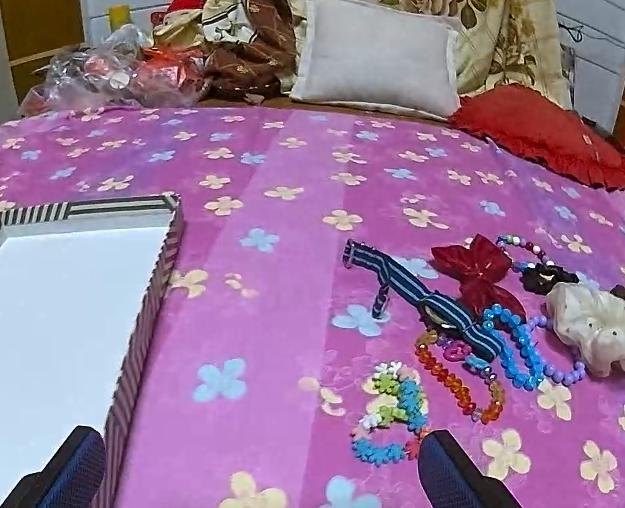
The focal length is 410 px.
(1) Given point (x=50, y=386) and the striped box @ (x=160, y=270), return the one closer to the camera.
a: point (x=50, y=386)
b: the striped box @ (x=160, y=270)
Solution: a
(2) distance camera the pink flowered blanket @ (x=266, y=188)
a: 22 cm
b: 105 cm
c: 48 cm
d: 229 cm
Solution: c
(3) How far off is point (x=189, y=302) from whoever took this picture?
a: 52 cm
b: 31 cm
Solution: b
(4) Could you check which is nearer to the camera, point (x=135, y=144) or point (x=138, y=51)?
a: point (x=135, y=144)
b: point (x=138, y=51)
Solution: a
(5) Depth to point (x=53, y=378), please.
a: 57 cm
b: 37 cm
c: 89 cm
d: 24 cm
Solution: d
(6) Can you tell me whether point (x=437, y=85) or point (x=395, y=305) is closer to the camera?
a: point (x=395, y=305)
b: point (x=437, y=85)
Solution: a
